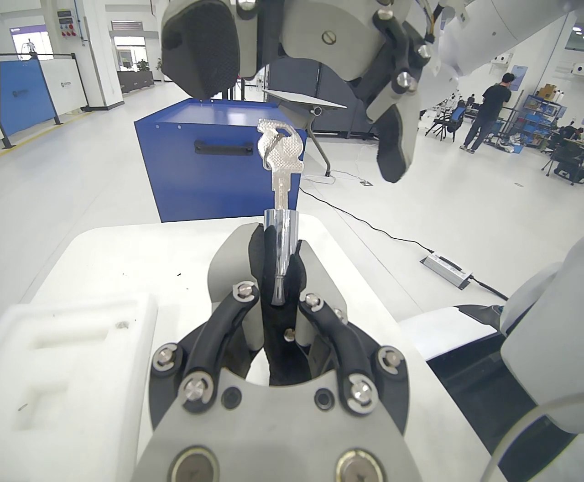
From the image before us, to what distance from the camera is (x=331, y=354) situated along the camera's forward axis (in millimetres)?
70

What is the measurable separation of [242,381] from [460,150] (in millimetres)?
6210

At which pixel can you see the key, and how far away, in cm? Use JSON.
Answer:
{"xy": [278, 153], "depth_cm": 12.9}

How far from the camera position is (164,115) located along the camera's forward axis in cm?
60.0

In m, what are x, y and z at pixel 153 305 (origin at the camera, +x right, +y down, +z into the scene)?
(-0.194, 0.093, 0.332)

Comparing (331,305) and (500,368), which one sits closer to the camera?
(331,305)

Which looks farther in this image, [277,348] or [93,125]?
[93,125]

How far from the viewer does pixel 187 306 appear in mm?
359

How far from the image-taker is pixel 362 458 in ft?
0.150

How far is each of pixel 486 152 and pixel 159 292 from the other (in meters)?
7.042

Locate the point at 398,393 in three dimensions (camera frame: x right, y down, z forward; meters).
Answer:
(0.035, 0.043, 0.061)

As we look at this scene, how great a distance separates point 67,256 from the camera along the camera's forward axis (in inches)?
16.62

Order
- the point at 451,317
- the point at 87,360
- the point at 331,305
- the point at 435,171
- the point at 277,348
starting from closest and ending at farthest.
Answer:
the point at 331,305
the point at 277,348
the point at 87,360
the point at 451,317
the point at 435,171

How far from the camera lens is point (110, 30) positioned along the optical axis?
456.0 cm

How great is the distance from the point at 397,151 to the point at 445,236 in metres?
2.136

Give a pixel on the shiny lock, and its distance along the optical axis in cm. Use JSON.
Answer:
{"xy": [281, 227], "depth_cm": 11.3}

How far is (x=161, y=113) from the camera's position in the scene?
59.5cm

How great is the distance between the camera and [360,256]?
148.2cm

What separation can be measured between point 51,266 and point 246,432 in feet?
5.564
